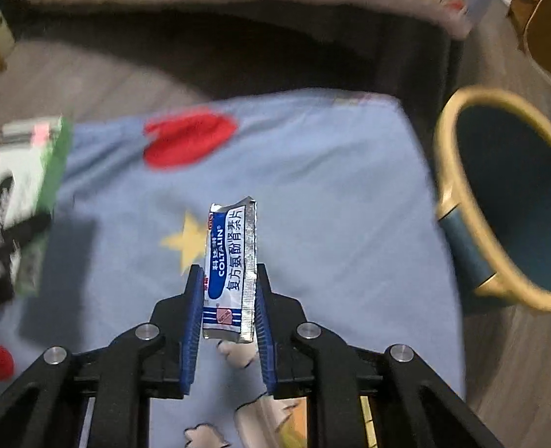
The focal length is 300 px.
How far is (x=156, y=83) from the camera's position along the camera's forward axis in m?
0.63

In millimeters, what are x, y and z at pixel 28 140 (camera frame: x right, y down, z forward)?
(-181, -60, 161)

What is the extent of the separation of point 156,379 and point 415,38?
50.0 centimetres

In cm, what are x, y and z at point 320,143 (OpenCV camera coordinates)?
(4.1, -7.1, 26.4)

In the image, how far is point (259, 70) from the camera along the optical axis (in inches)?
25.13

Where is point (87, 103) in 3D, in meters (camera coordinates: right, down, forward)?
(-0.474, -0.309, 0.615)

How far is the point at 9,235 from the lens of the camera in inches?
4.72

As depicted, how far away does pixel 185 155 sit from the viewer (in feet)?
0.86

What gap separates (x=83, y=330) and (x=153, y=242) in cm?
9.9

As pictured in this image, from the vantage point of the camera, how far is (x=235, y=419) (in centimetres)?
18.2

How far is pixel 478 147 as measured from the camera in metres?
0.34

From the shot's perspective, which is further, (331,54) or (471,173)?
(331,54)

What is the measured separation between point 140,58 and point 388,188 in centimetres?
75.4

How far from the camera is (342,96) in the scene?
29.0 cm

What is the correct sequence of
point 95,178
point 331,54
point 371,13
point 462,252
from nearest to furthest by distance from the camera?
point 462,252 → point 95,178 → point 371,13 → point 331,54

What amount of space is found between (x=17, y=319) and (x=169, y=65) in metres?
0.68

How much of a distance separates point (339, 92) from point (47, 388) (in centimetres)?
68.2

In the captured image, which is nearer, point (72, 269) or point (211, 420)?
point (211, 420)

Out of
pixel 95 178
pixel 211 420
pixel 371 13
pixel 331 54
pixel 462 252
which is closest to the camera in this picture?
pixel 211 420

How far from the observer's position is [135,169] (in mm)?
255

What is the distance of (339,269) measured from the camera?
22.6cm

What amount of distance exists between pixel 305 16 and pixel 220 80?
27.3 centimetres

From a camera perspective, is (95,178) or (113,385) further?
(95,178)
